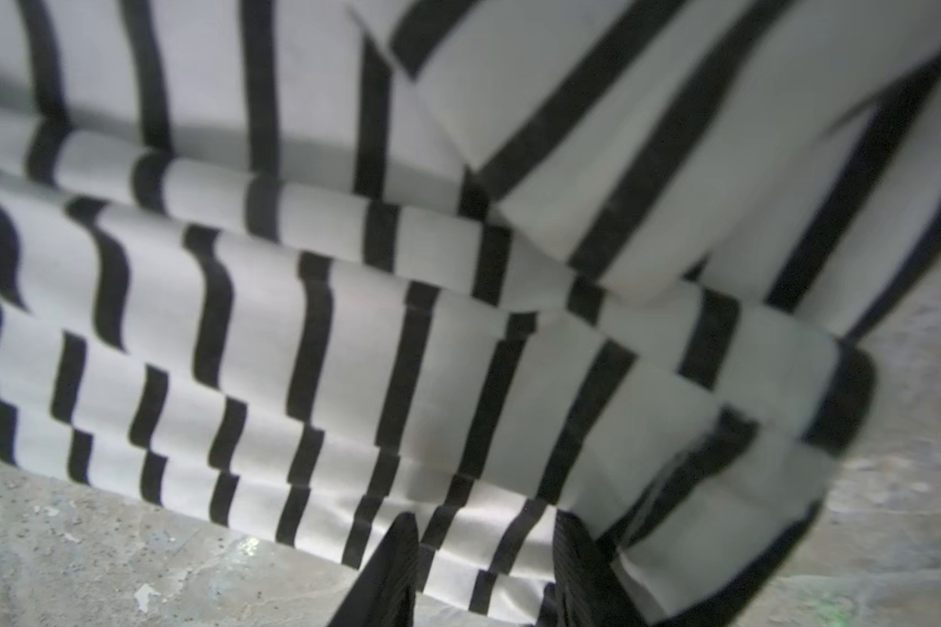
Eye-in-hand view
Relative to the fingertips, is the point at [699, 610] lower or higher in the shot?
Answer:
Lower.
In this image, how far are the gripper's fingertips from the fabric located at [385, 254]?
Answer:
6.8 cm.
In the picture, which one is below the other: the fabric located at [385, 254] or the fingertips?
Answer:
The fingertips.
